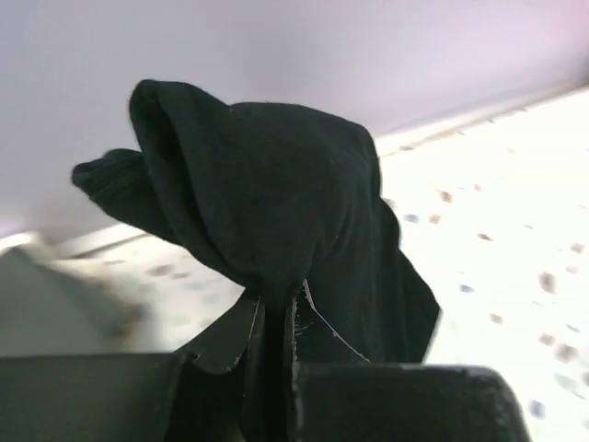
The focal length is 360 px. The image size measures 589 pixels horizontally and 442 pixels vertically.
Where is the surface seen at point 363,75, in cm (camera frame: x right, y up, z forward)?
(5.7, 13.5, 32.4)

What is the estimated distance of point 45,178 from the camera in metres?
0.301

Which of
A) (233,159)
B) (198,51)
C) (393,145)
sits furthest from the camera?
(393,145)

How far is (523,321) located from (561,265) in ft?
0.267

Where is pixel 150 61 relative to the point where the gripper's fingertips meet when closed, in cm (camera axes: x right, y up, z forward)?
(-9.5, 13.7, 9.7)

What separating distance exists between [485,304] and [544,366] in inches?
3.11

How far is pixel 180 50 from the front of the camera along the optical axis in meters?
0.246

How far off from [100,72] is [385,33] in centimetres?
21.6

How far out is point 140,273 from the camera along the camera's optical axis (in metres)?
0.379

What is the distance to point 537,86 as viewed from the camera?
1.476 feet

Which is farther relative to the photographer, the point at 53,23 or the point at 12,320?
the point at 12,320

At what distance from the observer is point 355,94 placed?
34.5 centimetres

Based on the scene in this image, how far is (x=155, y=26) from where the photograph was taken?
225mm

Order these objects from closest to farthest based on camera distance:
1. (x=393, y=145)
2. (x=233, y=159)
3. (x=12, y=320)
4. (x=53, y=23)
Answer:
1. (x=233, y=159)
2. (x=53, y=23)
3. (x=12, y=320)
4. (x=393, y=145)

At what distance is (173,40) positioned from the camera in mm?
237

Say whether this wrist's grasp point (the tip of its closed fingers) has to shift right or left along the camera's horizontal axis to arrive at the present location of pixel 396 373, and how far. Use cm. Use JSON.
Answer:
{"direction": "right", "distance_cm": 1.7}

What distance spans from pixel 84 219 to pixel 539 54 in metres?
0.525

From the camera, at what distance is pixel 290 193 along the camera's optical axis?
127mm

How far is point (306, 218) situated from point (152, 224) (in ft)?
0.169

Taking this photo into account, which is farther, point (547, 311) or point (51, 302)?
point (547, 311)

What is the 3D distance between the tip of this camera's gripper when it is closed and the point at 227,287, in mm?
241

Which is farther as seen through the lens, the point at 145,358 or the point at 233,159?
the point at 233,159

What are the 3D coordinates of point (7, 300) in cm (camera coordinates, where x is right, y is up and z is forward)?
(-23.8, -6.2, 28.9)

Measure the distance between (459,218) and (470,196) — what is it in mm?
32

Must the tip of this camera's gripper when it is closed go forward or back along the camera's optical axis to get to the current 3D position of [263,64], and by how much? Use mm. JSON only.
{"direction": "forward", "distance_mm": 131}

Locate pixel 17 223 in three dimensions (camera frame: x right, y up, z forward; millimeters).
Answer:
(-273, 1, 342)

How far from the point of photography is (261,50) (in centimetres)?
26.8
